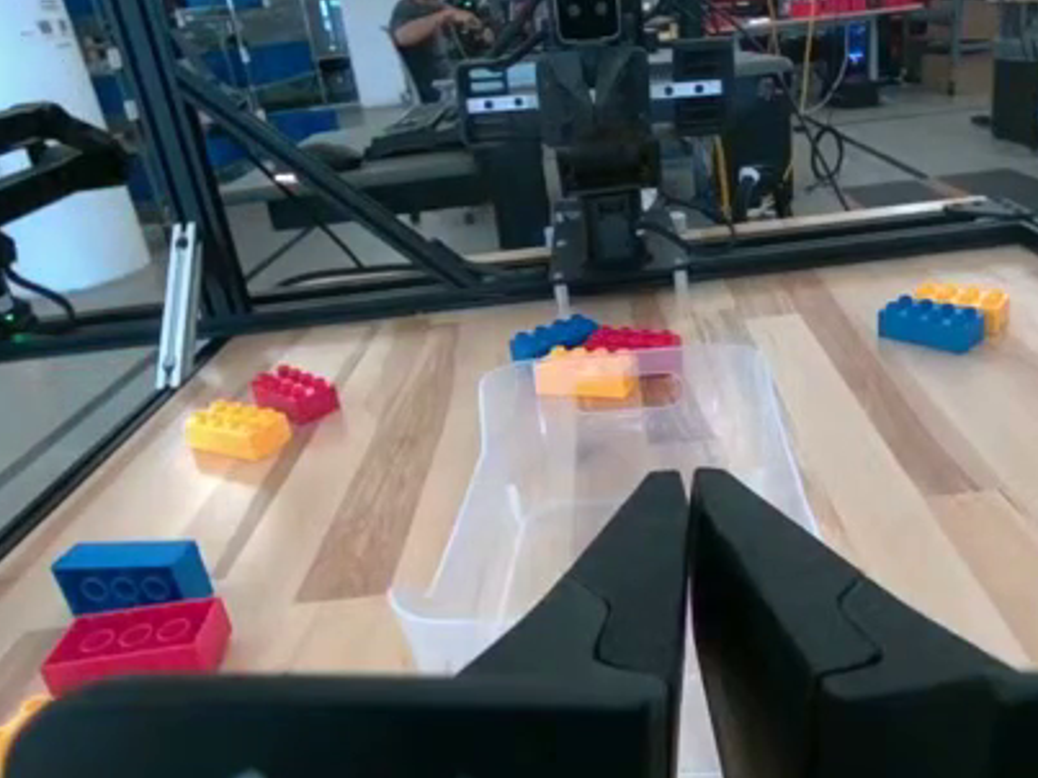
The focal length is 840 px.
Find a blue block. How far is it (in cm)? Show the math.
Location: (114, 575)
Edges: (59, 582), (202, 562)
Span in pixels = sqrt((202 - 59)^2 + (582 - 562)^2) = 144 px
Actual span ≈ 6.5 cm
Depth = focal length * actual span / span in pixels = 840 * 6.5 / 144 = 37.9 cm
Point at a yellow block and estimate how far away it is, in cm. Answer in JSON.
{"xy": [977, 297], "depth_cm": 59.2}
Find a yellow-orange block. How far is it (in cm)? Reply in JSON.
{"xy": [233, 428], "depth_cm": 53.3}
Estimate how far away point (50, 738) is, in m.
0.03
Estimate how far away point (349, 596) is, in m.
0.39
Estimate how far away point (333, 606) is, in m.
0.39
